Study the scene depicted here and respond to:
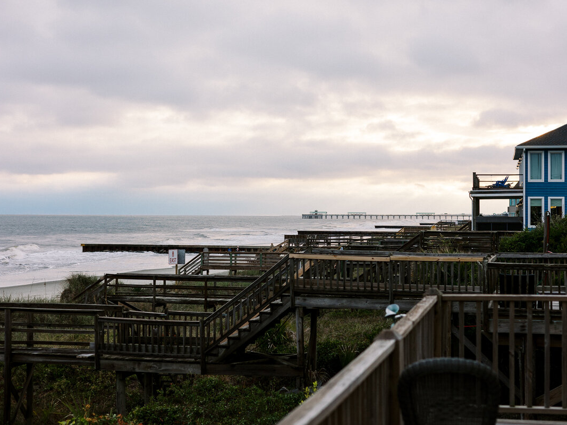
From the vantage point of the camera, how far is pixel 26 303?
14.7 m

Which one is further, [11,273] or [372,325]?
[11,273]

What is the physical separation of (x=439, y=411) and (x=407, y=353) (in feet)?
1.39

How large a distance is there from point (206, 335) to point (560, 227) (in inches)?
571

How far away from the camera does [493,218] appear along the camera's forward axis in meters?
39.5

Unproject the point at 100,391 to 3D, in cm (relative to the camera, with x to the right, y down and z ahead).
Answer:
(-510, 499, 1420)

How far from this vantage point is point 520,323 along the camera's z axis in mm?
11020

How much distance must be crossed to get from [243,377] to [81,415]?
5325 mm

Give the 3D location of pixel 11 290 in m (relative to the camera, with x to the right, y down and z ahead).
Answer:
(-18.05, 5.18, 33.81)

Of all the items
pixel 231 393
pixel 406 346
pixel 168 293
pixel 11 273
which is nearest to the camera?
pixel 406 346

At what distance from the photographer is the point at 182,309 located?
73.6 feet

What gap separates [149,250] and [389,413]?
5697 centimetres

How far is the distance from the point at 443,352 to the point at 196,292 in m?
21.5

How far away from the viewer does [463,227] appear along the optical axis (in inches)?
1703

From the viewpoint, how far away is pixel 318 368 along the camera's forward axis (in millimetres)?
15162

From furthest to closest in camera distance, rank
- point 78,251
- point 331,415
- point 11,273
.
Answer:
1. point 78,251
2. point 11,273
3. point 331,415

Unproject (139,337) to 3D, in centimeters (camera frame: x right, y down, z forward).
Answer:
(-348, 303, 1236)

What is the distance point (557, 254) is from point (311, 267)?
6433mm

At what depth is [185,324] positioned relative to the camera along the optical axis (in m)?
12.1

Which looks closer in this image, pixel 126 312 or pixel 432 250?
pixel 126 312

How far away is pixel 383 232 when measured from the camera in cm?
3514

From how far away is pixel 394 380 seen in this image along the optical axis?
312 centimetres

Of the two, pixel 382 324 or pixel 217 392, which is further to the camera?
pixel 382 324
